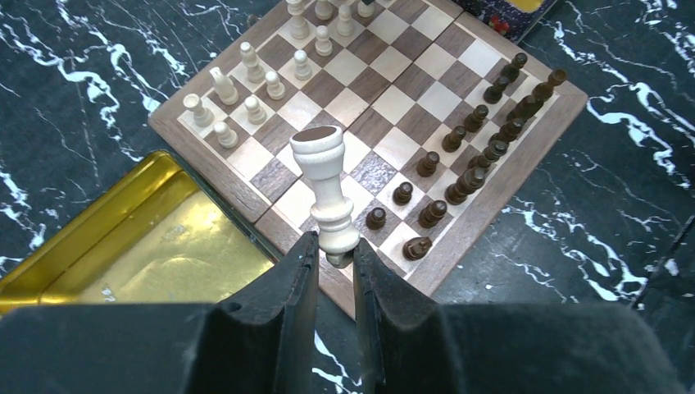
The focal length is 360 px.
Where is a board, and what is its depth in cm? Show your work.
Position in the image: (402, 80)
Endpoints: (253, 26), (491, 219)
Span in pixels = sqrt((491 - 253)^2 + (219 - 26)^2) = 306 px
Real span: about 28.3 cm
Distance = focal length * real span / span in pixels = 360 * 28.3 / 306 = 33.3 cm
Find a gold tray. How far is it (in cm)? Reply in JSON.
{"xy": [152, 246], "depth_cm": 30.7}
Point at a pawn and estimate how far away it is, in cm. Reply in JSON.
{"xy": [493, 92], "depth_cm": 30.7}
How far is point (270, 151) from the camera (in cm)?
30.7
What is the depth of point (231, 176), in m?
0.301
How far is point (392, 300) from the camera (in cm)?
7.9
